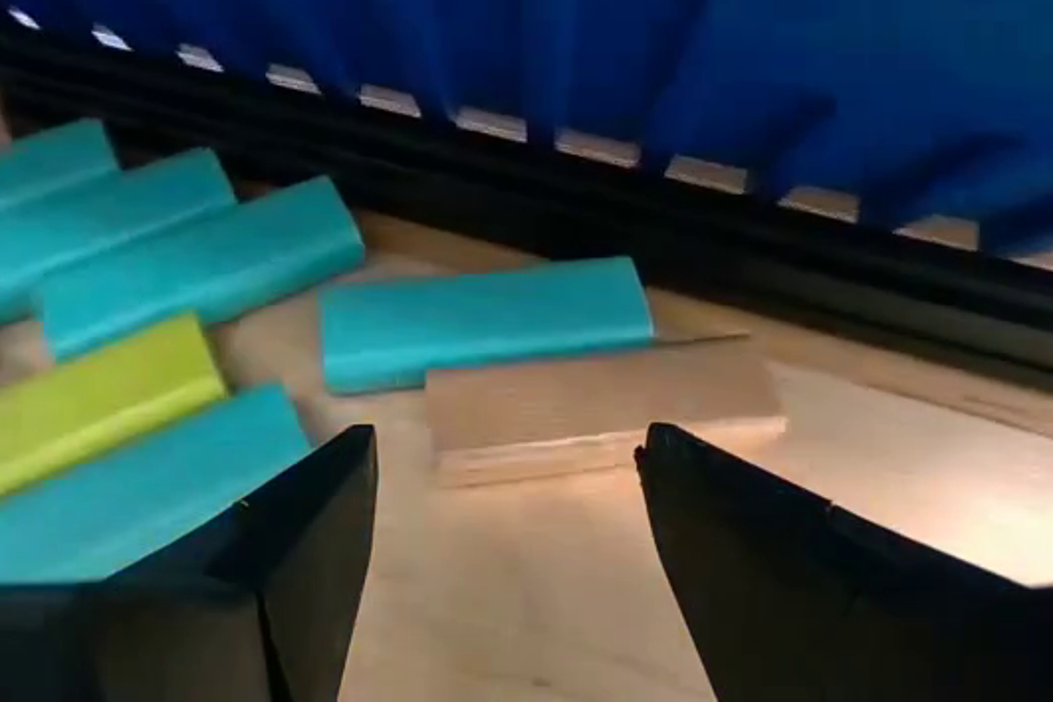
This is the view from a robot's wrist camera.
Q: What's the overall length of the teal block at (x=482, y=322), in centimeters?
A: About 7.4 centimeters
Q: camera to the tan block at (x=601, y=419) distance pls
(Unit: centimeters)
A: About 13.0 centimeters
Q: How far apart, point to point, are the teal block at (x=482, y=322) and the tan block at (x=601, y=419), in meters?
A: About 0.034 meters
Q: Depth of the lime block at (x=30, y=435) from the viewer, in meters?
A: About 0.128 meters
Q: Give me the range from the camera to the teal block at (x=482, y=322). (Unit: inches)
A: About 5.6 inches
